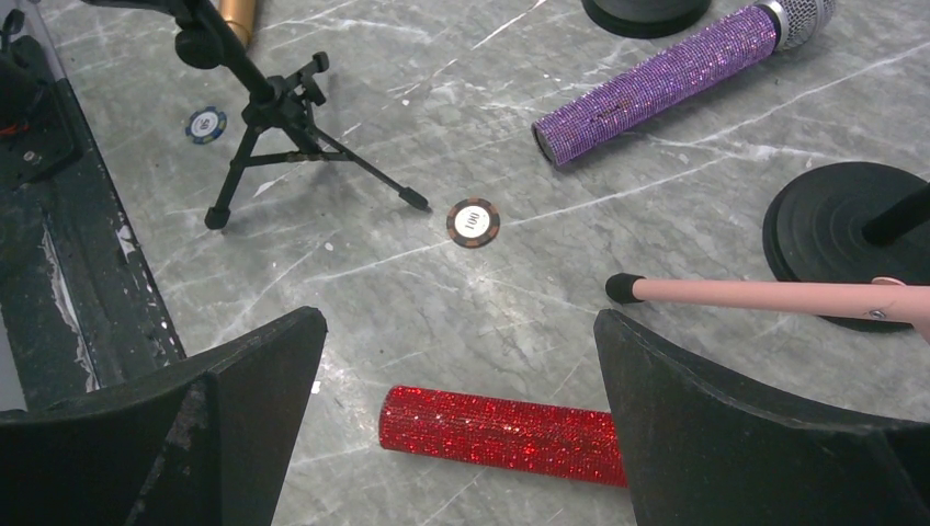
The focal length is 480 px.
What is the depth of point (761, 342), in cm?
29.8
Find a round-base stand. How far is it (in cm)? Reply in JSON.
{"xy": [847, 205], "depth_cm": 30.5}
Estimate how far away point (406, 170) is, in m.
0.386
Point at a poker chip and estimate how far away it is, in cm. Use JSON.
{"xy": [473, 219], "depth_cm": 35.8}
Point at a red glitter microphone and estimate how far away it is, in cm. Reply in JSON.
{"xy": [553, 441], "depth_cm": 26.1}
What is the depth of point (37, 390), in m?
0.360
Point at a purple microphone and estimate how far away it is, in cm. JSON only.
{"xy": [777, 24], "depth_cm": 33.6}
